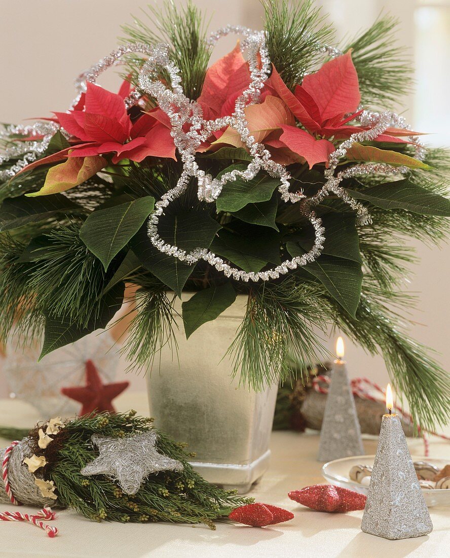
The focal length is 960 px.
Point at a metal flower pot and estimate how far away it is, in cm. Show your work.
Pixel: (214, 404)
Endpoints: (179, 300), (242, 492)
Span in pixels = √((242 - 179)² + (492 - 300)²) = 202 px
Physical span ≈ 19.2 cm
Depth = focal length × physical span / span in pixels = 960 × 19.2 / 202 = 91.2 cm
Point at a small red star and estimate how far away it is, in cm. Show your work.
Pixel: (95, 391)
Endpoints: (61, 391), (127, 386)
Span in pixels = √((127 - 61)² + (391 - 386)²) = 66 px
Physical span ≈ 8.1 cm
Depth = focal length × physical span / span in pixels = 960 × 8.1 / 66 = 117.8 cm
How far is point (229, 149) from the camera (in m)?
0.852
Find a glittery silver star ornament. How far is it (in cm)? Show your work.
Pixel: (128, 459)
Endpoints: (82, 469), (179, 461)
Span in pixels = √((179 - 82)² + (469 - 461)²) = 97 px
Physical span ≈ 8.4 cm
Depth = focal length × physical span / span in pixels = 960 × 8.4 / 97 = 83.1 cm
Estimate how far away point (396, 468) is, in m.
0.793
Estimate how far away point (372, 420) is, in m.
1.141
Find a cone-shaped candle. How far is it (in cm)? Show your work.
Pixel: (394, 487)
Endpoints: (387, 385), (399, 537)
Span in pixels = √((399 - 387)² + (537 - 385)²) = 152 px
Physical span ≈ 12.6 cm
Depth = focal length × physical span / span in pixels = 960 × 12.6 / 152 = 79.6 cm
